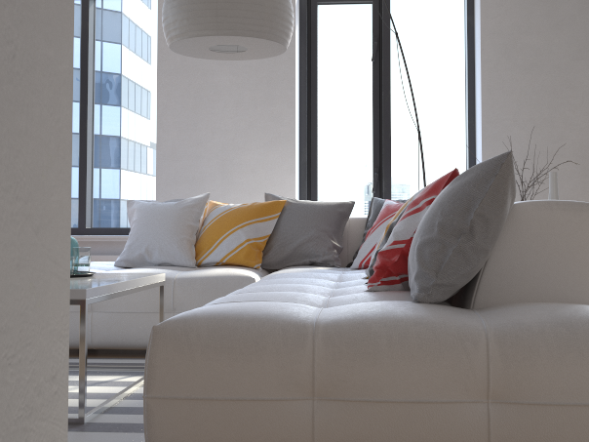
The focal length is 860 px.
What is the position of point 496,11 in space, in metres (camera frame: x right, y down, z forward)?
(1.42, -1.47, 5.99)

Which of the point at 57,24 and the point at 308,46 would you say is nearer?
the point at 57,24

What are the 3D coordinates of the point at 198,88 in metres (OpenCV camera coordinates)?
(-0.69, -0.95, 6.16)

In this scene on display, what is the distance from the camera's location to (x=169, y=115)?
618 cm

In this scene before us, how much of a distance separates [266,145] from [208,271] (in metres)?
1.91

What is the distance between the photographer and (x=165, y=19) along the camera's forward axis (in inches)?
149

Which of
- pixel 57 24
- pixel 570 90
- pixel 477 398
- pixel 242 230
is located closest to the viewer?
pixel 57 24

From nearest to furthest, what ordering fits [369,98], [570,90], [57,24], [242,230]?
[57,24], [242,230], [570,90], [369,98]

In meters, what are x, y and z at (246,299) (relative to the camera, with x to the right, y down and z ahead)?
(-0.15, 0.24, 2.66)

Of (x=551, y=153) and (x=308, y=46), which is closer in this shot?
(x=551, y=153)

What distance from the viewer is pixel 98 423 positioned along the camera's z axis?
9.29 ft

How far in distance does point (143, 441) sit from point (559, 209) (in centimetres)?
140

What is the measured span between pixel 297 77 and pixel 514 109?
157 centimetres

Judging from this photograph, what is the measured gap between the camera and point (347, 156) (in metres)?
6.53

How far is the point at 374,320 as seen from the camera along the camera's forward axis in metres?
2.12

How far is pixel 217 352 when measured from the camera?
6.86 feet

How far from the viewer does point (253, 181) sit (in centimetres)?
612

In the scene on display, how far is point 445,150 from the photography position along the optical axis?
21.2 feet

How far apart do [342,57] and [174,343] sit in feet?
15.6

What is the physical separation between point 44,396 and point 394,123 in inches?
247

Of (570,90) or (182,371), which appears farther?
(570,90)

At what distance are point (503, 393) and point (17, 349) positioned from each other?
1860mm

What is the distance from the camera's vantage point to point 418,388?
6.72 ft
